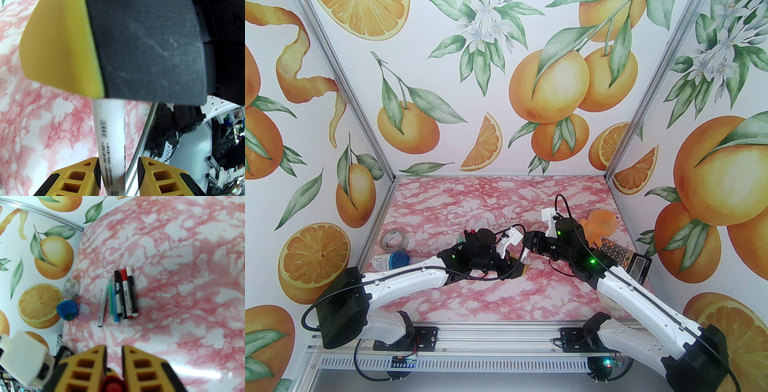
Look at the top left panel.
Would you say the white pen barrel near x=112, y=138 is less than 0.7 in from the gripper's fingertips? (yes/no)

no

